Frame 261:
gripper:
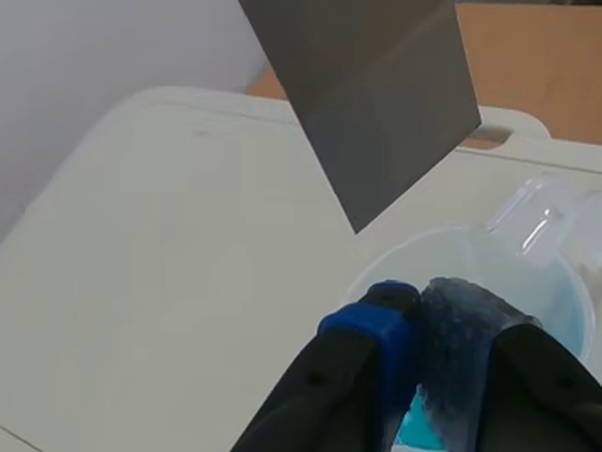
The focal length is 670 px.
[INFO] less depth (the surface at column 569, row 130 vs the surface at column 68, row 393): The surface at column 68, row 393
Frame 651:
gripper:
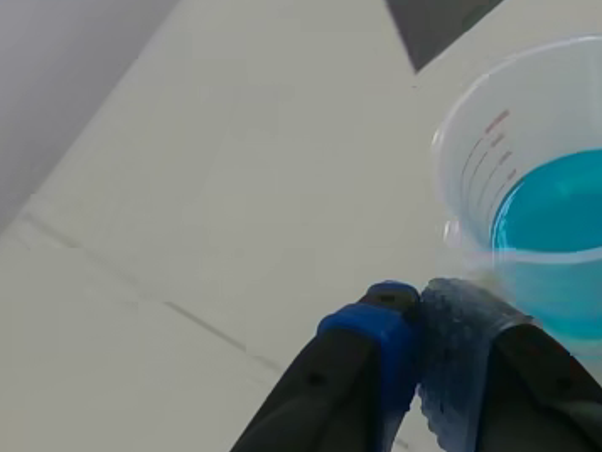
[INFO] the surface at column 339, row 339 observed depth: 10 centimeters
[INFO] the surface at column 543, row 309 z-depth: 24 centimeters
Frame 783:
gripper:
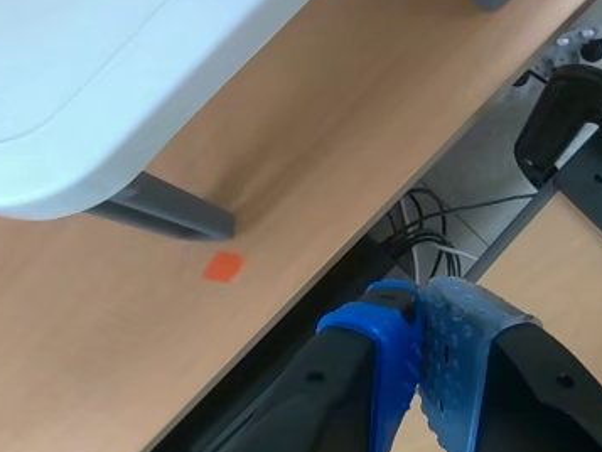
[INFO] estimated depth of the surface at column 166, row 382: 45 centimeters
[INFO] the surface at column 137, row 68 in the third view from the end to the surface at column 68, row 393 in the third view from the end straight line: 45 centimeters
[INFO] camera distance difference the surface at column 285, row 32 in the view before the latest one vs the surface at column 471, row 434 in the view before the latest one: 35 centimeters
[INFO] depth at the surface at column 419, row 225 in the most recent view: 104 centimeters
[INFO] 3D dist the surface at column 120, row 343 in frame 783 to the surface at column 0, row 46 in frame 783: 27 centimeters
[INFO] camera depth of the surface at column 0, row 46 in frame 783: 24 centimeters
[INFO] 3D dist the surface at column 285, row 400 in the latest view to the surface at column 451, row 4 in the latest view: 41 centimeters
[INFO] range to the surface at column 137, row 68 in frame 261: 75 centimeters
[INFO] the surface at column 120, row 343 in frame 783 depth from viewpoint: 46 centimeters
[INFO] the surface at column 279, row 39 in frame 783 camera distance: 47 centimeters
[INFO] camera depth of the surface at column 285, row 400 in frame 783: 9 centimeters
